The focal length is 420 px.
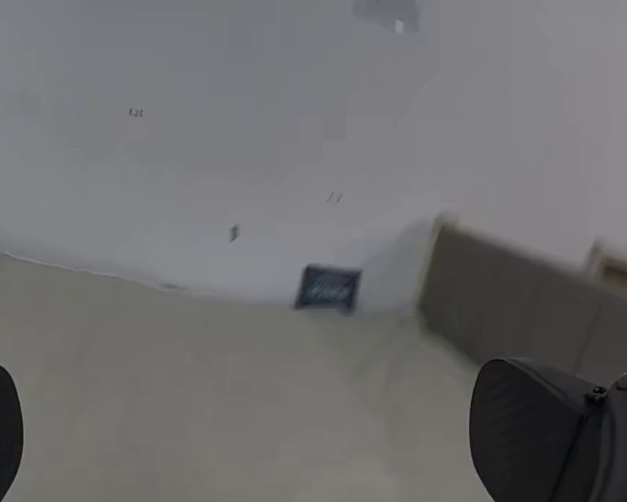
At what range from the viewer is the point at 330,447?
580mm

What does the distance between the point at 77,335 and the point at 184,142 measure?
61.5cm

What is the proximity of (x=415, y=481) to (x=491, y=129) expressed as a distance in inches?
44.02

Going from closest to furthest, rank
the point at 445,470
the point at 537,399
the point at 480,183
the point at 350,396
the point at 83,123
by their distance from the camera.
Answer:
the point at 537,399 < the point at 445,470 < the point at 350,396 < the point at 83,123 < the point at 480,183

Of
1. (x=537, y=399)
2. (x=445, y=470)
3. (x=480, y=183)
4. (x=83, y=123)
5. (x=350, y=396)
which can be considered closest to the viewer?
(x=537, y=399)

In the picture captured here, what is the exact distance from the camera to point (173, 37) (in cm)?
100.1

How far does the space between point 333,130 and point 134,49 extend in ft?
2.039

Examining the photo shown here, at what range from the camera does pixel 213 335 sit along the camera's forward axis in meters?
0.881

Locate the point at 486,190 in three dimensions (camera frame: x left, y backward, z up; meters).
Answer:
(-0.579, -1.314, 0.179)

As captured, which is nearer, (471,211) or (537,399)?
(537,399)

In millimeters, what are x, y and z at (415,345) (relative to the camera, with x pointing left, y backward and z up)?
(-256, -1027, -240)

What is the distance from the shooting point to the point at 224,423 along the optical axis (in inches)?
23.01

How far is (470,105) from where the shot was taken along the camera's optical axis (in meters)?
1.239

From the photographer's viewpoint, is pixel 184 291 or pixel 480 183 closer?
pixel 184 291

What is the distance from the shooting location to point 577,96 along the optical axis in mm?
1328

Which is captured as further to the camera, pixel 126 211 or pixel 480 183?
pixel 480 183

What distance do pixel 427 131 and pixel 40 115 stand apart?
1168 mm

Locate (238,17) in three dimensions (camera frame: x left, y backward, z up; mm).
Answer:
(200, -1027, 654)

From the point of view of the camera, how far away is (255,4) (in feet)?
3.374

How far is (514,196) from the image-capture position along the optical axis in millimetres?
1346

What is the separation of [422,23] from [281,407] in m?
1.144

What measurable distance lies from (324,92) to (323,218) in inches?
14.39

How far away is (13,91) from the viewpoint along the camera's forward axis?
0.928m
